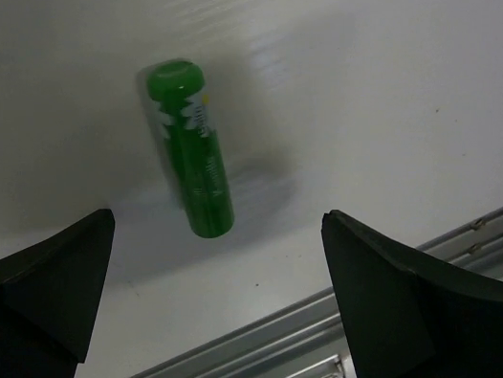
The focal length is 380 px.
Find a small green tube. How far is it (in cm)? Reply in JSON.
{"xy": [175, 84], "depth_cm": 11.4}
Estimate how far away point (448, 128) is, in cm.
17.7
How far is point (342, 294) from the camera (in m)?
0.12
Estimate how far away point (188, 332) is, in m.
0.21
